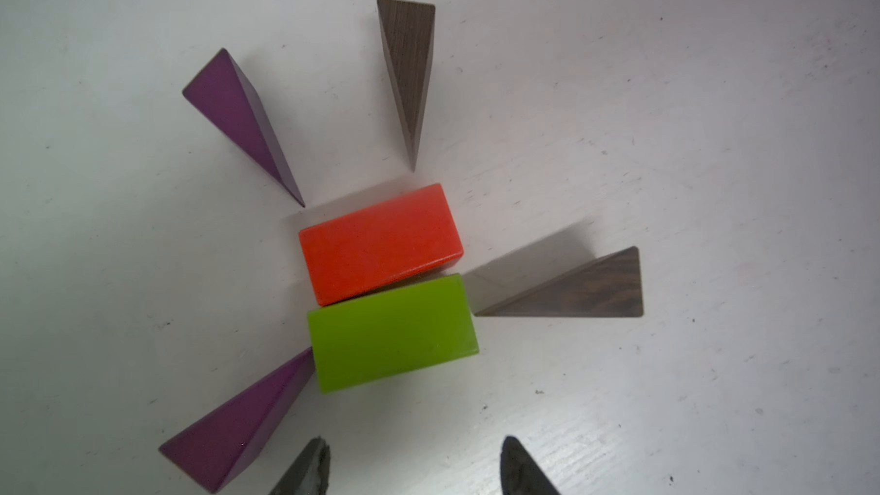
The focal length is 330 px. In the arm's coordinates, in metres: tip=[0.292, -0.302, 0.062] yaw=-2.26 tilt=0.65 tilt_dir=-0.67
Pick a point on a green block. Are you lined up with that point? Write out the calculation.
Green block: pixel (390, 330)
Where the gripper would land if lowered vertically: (416, 413)
Error right in the image ≈ -0.009 m
Error up in the image ≈ 0.034 m
Image right, in the arm's axes = (cos(yaw), sin(yaw)) = (cos(-2.26), sin(-2.26)) = (-0.636, -0.772)
Image up, in the arm's axes = (-sin(yaw), cos(yaw)) = (0.772, -0.636)
Move = error right * image right + error up * image up = -0.009 * (-0.636, -0.772) + 0.034 * (0.772, -0.636) = (0.032, -0.015) m
New position = tip + move = (0.292, -0.302) + (0.032, -0.015) = (0.324, -0.317) m
Length of the move = sqrt(0.032^2 + (-0.015)^2) = 0.035 m
Lined up (within 0.02 m)? 0.035 >= 0.02, so no
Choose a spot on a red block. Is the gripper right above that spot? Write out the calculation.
Red block: pixel (380, 245)
Where the gripper would land if lowered vertically: (416, 413)
Error right in the image ≈ -0.014 m
Error up in the image ≈ 0.064 m
Image right, in the arm's axes = (cos(yaw), sin(yaw)) = (cos(-2.26), sin(-2.26)) = (-0.636, -0.772)
Image up, in the arm's axes = (-sin(yaw), cos(yaw)) = (0.772, -0.636)
Move = error right * image right + error up * image up = -0.014 * (-0.636, -0.772) + 0.064 * (0.772, -0.636) = (0.058, -0.030) m
New position = tip + move = (0.292, -0.302) + (0.058, -0.030) = (0.350, -0.332) m
Length of the move = sqrt(0.058^2 + (-0.030)^2) = 0.065 m
Lined up (within 0.02 m)? 0.065 >= 0.02, so no
